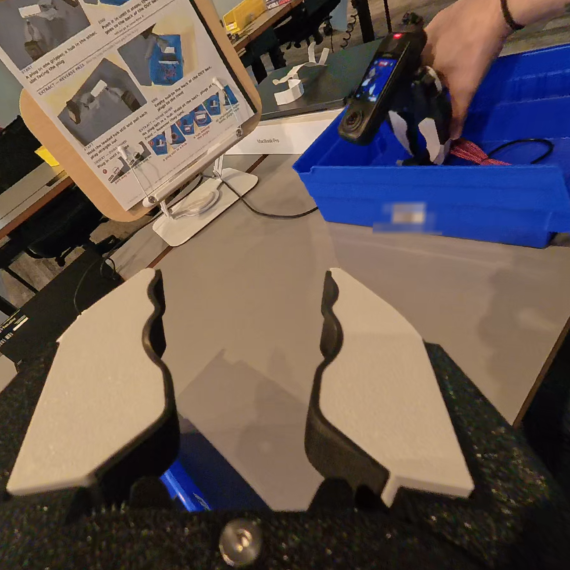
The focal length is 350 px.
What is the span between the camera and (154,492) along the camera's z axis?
0.179 feet

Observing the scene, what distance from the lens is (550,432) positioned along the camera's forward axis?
462 mm

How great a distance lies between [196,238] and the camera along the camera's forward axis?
2.181ft

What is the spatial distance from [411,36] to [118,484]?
0.468 metres

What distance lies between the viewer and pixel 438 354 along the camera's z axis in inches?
3.59

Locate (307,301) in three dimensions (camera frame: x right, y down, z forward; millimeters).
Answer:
(23, 23, 451)

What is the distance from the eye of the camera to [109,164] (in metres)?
0.541

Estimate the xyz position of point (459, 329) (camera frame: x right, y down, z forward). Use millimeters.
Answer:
(161, 44, 357)

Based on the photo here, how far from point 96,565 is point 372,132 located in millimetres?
442

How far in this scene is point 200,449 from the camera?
1.182 ft

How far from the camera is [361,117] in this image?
0.409 metres

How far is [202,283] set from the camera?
22.03 inches

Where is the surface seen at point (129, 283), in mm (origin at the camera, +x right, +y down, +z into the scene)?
(-51, 0, 108)

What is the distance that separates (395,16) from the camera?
367.9 centimetres

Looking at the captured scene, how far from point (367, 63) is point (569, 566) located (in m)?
0.762

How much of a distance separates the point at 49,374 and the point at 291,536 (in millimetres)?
62
